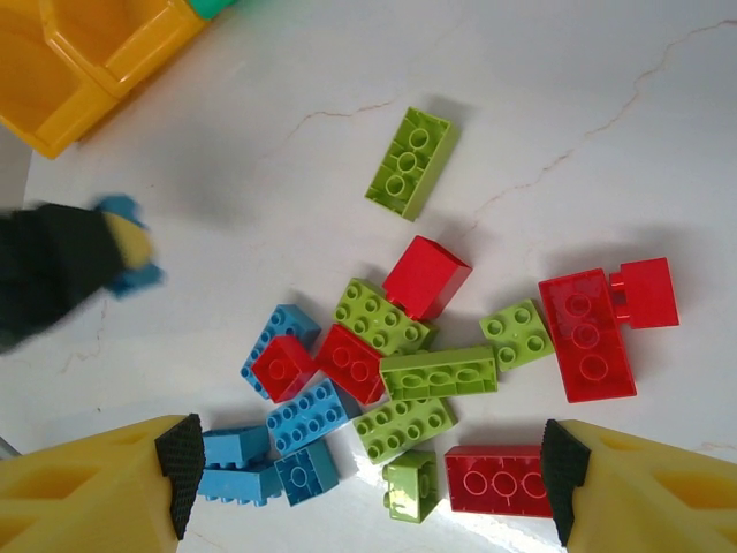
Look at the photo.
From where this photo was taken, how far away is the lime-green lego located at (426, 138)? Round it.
11 inches.
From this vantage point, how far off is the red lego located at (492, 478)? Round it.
10 inches.
